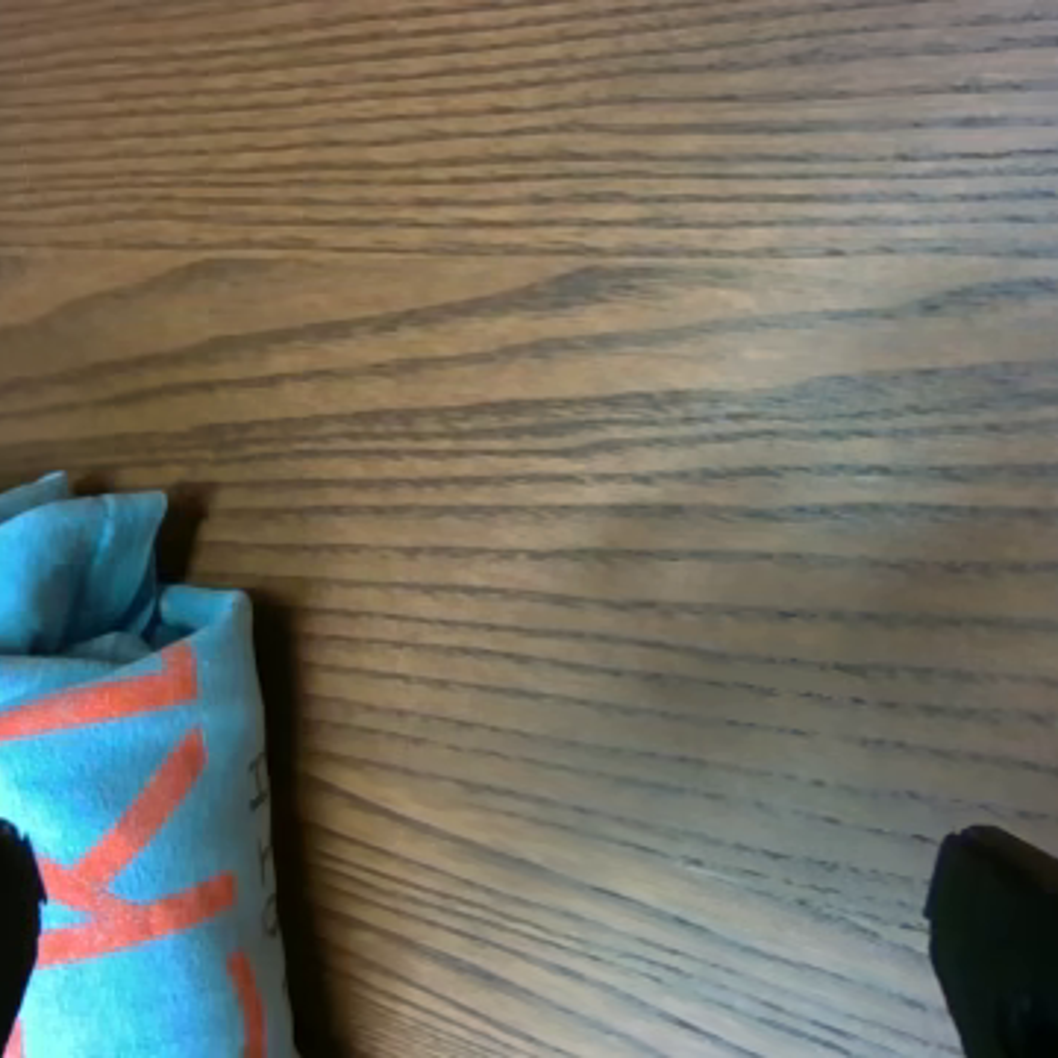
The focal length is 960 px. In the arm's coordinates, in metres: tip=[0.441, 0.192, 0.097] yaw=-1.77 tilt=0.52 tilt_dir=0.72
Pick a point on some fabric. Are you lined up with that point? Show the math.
Fabric: pixel (10, 686)
Where the gripper would land: (704, 645)
Gap right in the picture ≈ -0.128 m
Gap up in the picture ≈ -0.011 m
Picture right, in the arm's axes = (cos(yaw), sin(yaw)) = (cos(-1.77), sin(-1.77)) = (-0.198, -0.980)
Picture up, in the arm's axes = (-sin(yaw), cos(yaw)) = (0.980, -0.198)
Move = gap right × picture right + gap up × picture up = -0.128 × (-0.198, -0.980) + (-0.011) × (0.980, -0.198) = (0.015, 0.128) m
New position = tip + move = (0.441, 0.192) + (0.015, 0.128) = (0.456, 0.320) m
Length of the move = √(0.015² + 0.128²) = 0.129 m
Lined up (within 0.02 m)? 0.129 ≥ 0.02, so no
